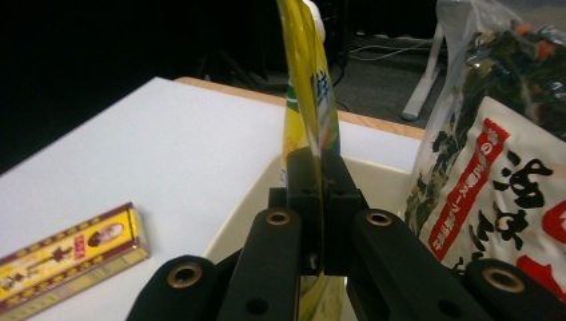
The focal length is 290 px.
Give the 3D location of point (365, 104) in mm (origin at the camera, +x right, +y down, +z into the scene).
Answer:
(420, -279, 1473)

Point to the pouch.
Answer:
[307, 100]

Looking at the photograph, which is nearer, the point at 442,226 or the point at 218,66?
the point at 442,226

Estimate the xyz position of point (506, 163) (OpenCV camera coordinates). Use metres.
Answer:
(0.086, 0.001, 0.110)

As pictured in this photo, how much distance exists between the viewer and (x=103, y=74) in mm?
1049

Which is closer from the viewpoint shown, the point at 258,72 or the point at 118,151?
the point at 118,151

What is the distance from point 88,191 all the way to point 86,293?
13.6cm

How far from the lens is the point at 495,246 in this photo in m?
0.116

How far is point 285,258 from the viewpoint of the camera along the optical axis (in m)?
0.059

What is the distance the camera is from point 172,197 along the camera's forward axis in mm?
329

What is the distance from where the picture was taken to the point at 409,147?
344 mm

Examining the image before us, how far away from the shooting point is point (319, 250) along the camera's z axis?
0.081m

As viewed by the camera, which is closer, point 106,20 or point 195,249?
point 195,249

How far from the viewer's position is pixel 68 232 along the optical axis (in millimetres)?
280

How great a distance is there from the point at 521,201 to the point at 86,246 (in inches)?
12.56

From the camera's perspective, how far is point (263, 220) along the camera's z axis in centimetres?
7.2

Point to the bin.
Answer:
(247, 214)

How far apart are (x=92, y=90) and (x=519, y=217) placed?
121.9 cm
